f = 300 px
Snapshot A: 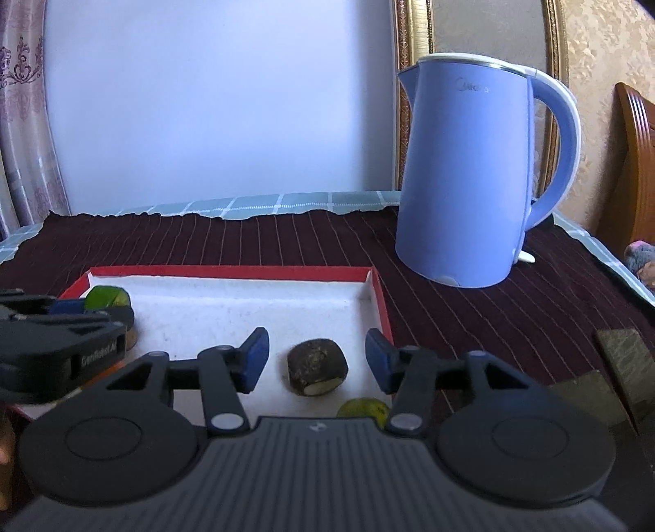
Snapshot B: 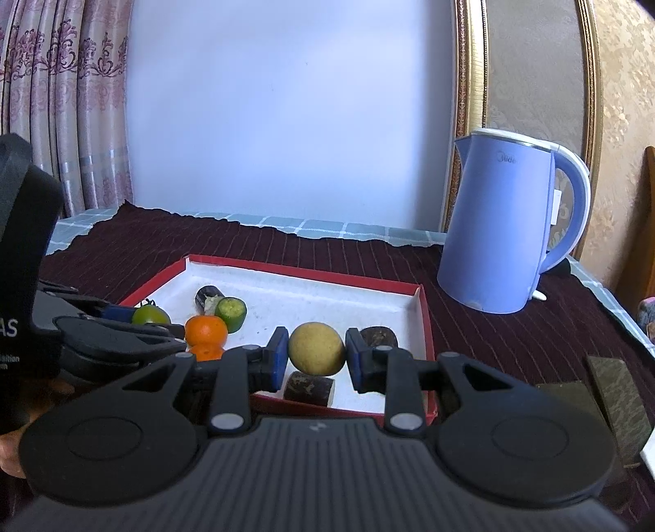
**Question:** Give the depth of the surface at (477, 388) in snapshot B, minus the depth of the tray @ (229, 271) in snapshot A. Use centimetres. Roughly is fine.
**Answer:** -20 centimetres

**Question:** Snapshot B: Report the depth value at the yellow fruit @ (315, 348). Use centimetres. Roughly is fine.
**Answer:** around 13 centimetres

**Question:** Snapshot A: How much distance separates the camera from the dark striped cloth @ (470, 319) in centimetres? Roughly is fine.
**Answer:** around 25 centimetres

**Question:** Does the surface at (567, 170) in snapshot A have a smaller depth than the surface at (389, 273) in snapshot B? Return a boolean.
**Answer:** true

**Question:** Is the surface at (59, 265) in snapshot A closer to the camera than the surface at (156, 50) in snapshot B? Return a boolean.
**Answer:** true

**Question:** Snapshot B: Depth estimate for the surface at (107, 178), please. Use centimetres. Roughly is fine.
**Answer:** around 104 centimetres

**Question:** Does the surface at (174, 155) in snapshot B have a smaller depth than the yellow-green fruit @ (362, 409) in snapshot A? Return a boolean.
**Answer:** false

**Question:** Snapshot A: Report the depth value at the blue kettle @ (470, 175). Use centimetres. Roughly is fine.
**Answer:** around 25 centimetres

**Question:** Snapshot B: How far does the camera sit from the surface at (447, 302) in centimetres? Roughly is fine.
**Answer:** around 38 centimetres

